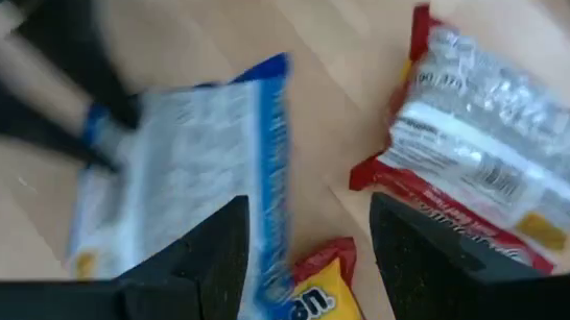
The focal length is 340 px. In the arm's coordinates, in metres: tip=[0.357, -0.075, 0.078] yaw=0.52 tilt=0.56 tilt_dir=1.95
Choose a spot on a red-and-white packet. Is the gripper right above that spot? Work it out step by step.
Red-and-white packet: at (487, 146)
Spot straight below the gripper: (282, 218)
Offset right in the image ≈ 0.100 m
Offset up in the image ≈ 0.035 m
Image right, in the arm's axes = (cos(yaw), sin(yaw)) = (cos(0.52), sin(0.52)) = (0.868, 0.497)
Image up, in the arm's axes = (-sin(yaw), cos(yaw)) = (-0.497, 0.868)
Move = offset right × image right + offset up × image up = 0.100 × (0.868, 0.497) + 0.035 × (-0.497, 0.868) = (0.069, 0.080) m
Target = tip + move = (0.357, -0.075) + (0.069, 0.080) = (0.426, 0.005) m
Length of the move = √(0.069² + 0.080²) = 0.106 m
Lined up (within 0.02 m)? 0.106 ≥ 0.02, so no
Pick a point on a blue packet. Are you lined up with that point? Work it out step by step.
Blue packet: at (189, 177)
Spot straight below the gripper: (282, 218)
Offset right in the image ≈ -0.052 m
Offset up in the image ≈ 0.022 m
Image right, in the arm's axes = (cos(yaw), sin(yaw)) = (cos(0.52), sin(0.52)) = (0.868, 0.497)
Image up, in the arm's axes = (-sin(yaw), cos(yaw)) = (-0.497, 0.868)
Move = offset right × image right + offset up × image up = -0.052 × (0.868, 0.497) + 0.022 × (-0.497, 0.868) = (-0.056, -0.007) m
Target = tip + move = (0.357, -0.075) + (-0.056, -0.007) = (0.301, -0.082) m
Length of the move = √((-0.056)² + (-0.007)²) = 0.056 m
Lined up (within 0.02 m)? 0.056 ≥ 0.02, so no
